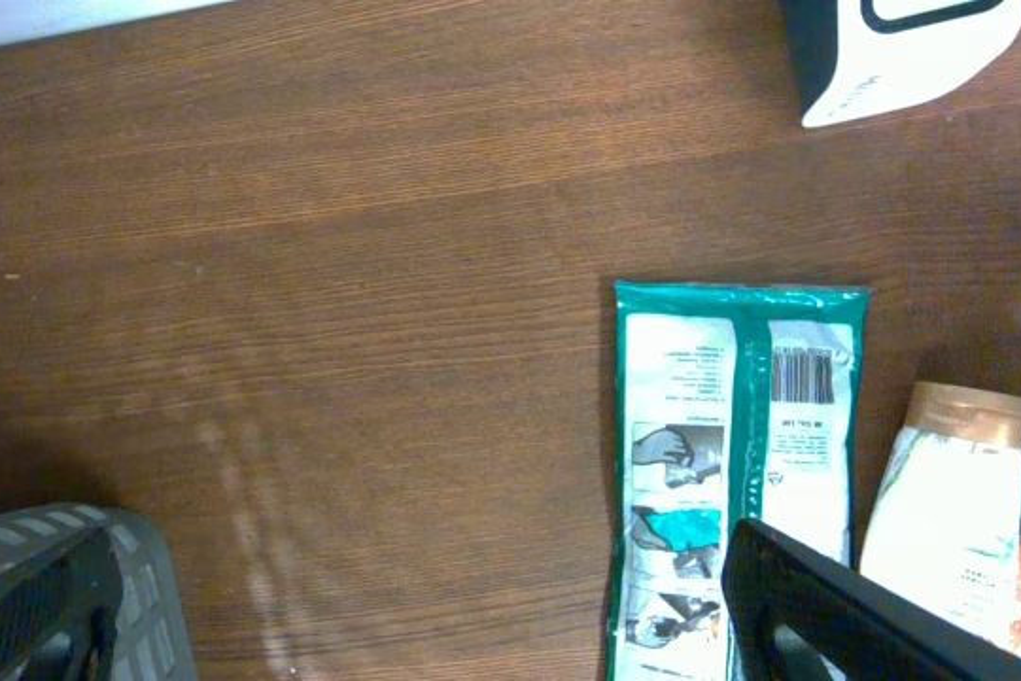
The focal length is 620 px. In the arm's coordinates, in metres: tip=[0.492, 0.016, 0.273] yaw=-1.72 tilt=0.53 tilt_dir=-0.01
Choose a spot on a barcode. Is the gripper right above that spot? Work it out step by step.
Barcode: pixel (798, 362)
Spot straight below the gripper: (458, 427)
Gap right in the picture ≈ 0.192 m
Gap up in the picture ≈ 0.041 m
Picture right, in the arm's axes = (cos(yaw), sin(yaw)) = (cos(-1.72), sin(-1.72)) = (-0.149, -0.989)
Picture up, in the arm's axes = (-sin(yaw), cos(yaw)) = (0.989, -0.149)
Move = gap right * picture right + gap up * picture up = 0.192 * (-0.149, -0.989) + 0.041 * (0.989, -0.149) = (0.012, -0.196) m
Goal = tip + move = (0.492, 0.016) + (0.012, -0.196) = (0.504, -0.180) m
Length of the move = sqrt(0.012^2 + (-0.196)^2) = 0.196 m
Lined up (within 0.02 m)? 0.196 >= 0.02, so no
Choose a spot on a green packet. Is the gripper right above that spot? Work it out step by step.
Green packet: pixel (736, 356)
Spot straight below the gripper: (458, 427)
Gap right in the picture ≈ 0.156 m
Gap up in the picture ≈ 0.044 m
Picture right, in the arm's axes = (cos(yaw), sin(yaw)) = (cos(-1.72), sin(-1.72)) = (-0.149, -0.989)
Picture up, in the arm's axes = (-sin(yaw), cos(yaw)) = (0.989, -0.149)
Move = gap right * picture right + gap up * picture up = 0.156 * (-0.149, -0.989) + 0.044 * (0.989, -0.149) = (0.020, -0.161) m
Goal = tip + move = (0.492, 0.016) + (0.020, -0.161) = (0.512, -0.145) m
Length of the move = sqrt(0.020^2 + (-0.161)^2) = 0.162 m
Lined up (within 0.02 m)? 0.162 >= 0.02, so no
